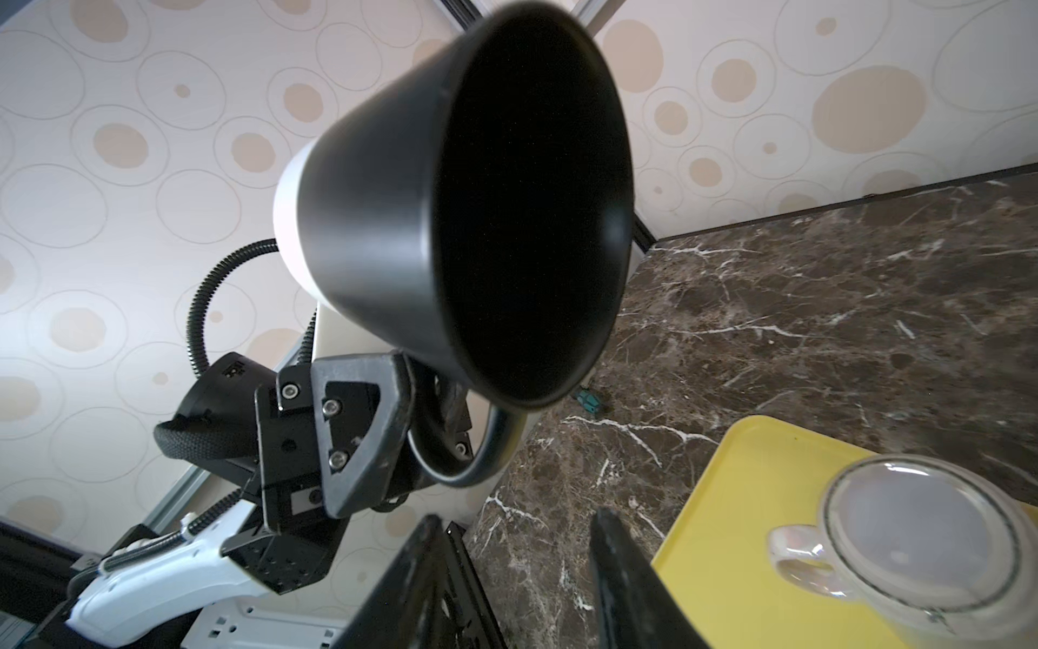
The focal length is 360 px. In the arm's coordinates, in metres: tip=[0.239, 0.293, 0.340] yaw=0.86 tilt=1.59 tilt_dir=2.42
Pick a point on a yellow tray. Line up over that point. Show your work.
Yellow tray: pixel (769, 471)
Spot straight below the gripper: below the picture
Offset right in the picture ≈ 0.047 m
Offset up in the picture ≈ 0.201 m
Picture right, in the arm's axes = (cos(yaw), sin(yaw)) = (cos(0.86), sin(0.86)) = (0.652, 0.758)
Picture up, in the arm's axes = (-sin(yaw), cos(yaw)) = (-0.758, 0.652)
Move = offset right × picture right + offset up × picture up = 0.047 × (0.652, 0.758) + 0.201 × (-0.758, 0.652) = (-0.122, 0.167) m
New position = tip + move = (0.239, 0.293) + (-0.122, 0.167) = (0.117, 0.460) m
Distance to move = √((-0.122)² + 0.167²) = 0.207 m
Already lined up (within 0.02 m)? 0.207 ≥ 0.02, so no
